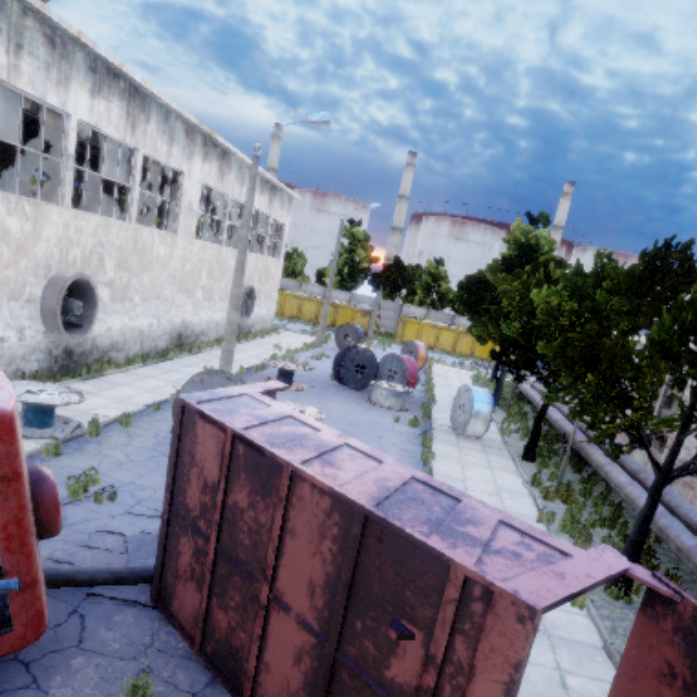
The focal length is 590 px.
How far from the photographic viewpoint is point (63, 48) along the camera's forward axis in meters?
17.9

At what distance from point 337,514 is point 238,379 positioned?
10908mm

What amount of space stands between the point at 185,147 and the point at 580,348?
20.9 meters

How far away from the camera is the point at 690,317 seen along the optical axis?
30.9 ft

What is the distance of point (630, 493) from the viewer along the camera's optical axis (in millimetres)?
15149

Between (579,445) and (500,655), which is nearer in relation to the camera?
(500,655)

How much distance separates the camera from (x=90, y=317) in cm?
2027

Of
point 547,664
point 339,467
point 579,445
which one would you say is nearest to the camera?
point 339,467

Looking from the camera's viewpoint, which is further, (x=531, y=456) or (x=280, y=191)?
(x=280, y=191)

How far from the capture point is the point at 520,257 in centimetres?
3019

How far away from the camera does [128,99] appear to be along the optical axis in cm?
2160

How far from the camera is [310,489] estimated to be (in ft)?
18.9

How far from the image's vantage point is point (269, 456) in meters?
6.20

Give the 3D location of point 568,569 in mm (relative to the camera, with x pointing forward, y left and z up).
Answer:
(4563, -1816, -1837)

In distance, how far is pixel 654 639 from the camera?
475cm

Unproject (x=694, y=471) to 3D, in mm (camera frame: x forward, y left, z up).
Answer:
(10623, -6523, -2344)

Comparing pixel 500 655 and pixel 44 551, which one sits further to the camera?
pixel 44 551

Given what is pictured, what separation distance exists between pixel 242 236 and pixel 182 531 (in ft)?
52.4

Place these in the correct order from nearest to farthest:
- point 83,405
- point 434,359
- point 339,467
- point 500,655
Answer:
point 500,655, point 339,467, point 83,405, point 434,359

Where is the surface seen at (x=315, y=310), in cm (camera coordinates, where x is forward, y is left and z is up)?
(5974, 320, 339)

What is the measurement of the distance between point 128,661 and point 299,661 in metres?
2.59

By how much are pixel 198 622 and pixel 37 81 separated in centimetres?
1579

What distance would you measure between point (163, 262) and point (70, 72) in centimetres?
883
